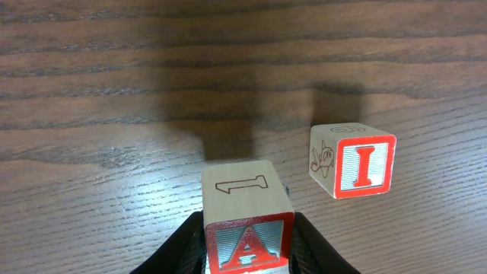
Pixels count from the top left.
[request] Relative to the gripper's current aim, how far over and up or down is the block at pixel x=352, y=148 (centimetres)?
[reply] 4.9 centimeters to the right, 1.8 centimeters up.
[request] What's the depth of the block at pixel x=352, y=148 in this frame (centimetres)?
[reply] 11.1 centimeters.
